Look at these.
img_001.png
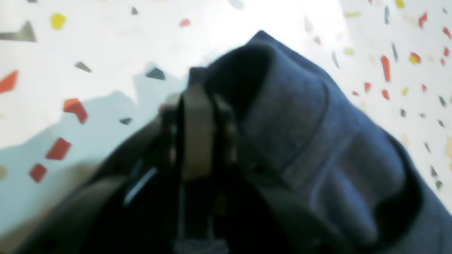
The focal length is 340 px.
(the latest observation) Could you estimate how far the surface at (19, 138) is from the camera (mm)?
118 mm.
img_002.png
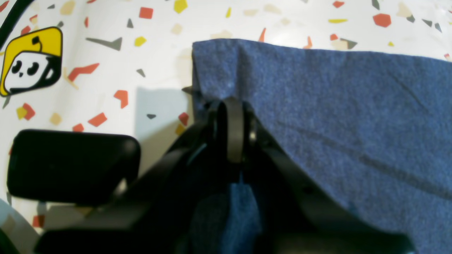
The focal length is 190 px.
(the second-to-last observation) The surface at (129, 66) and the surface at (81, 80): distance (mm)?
22 mm.
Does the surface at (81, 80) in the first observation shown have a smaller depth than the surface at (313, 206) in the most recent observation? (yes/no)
No.
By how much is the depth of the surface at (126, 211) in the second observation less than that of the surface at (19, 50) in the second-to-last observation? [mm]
73 mm.
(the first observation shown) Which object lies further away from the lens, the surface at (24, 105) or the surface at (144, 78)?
The surface at (144, 78).
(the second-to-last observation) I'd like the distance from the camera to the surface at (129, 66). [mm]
146 mm.
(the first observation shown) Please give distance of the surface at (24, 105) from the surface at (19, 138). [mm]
13 mm.
